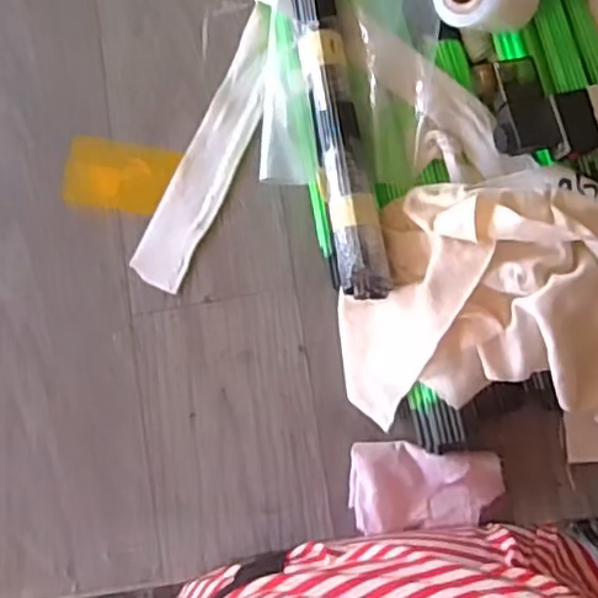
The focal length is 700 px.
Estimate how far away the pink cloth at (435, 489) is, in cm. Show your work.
Opposite edges: (349, 490), (504, 481)
Physical size ≈ 10.4 cm
Size in pixels = √((504 - 349)² + (490 - 481)²) = 155 px
Distance from the camera = focal length · physical size / size in pixels = 700 · 10.4 / 155 = 47.0 cm
